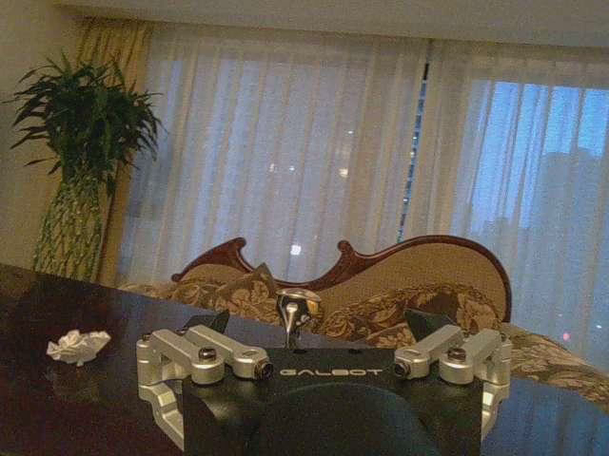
In terms of depth, which comes first from the camera: the spot at pixel 240,164 or the crumpled white scrap located at 78,346? Answer: the crumpled white scrap located at 78,346
Find the depth of the spot at pixel 213,126. Answer in metres. Roughly is fine. Answer: 2.7 metres
Quick one: depth of the spot at pixel 500,272 (metres)? Roughly is fine. Answer: 1.7 metres
how about the spot at pixel 343,102, is it farther than 1.4 metres from the camera Answer: yes
Has the spot at pixel 178,112 got more than 5 metres of space between it and the camera? Answer: no
How far away does the spot at pixel 67,20 sit from the point where this was shot (metres)? Roughly is fine. Answer: 2.7 metres
